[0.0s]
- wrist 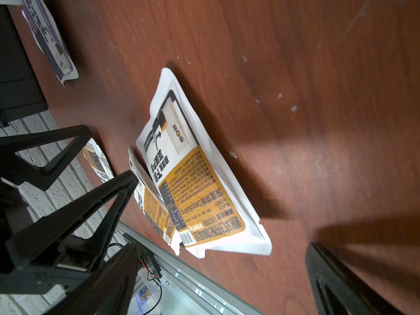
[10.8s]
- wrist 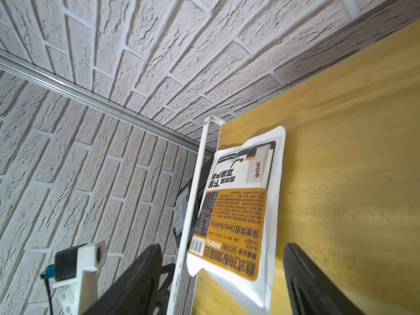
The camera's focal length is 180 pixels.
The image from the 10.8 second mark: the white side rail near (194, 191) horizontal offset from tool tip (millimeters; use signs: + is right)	-33
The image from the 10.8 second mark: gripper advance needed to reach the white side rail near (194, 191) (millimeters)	94
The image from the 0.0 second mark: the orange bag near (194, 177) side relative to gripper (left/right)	left
